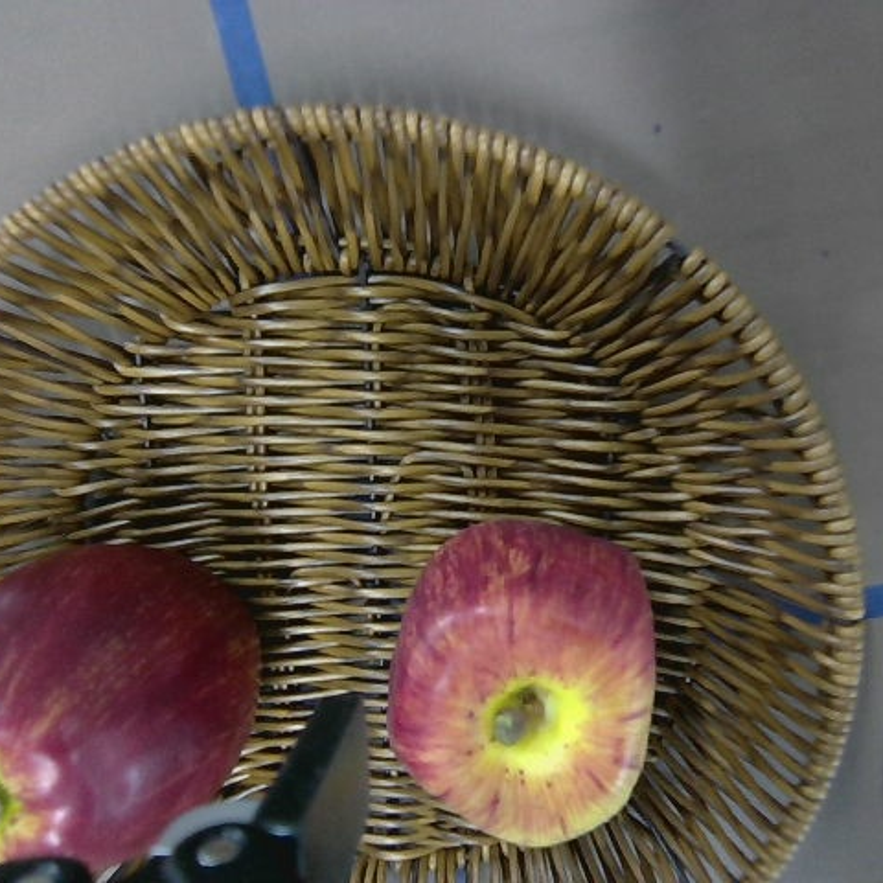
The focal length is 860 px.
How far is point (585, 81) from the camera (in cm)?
24.4
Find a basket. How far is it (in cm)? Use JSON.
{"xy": [286, 344], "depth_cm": 24.7}
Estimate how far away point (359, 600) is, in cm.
26.7
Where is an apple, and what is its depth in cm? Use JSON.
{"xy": [523, 666], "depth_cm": 20.5}
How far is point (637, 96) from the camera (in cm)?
24.4
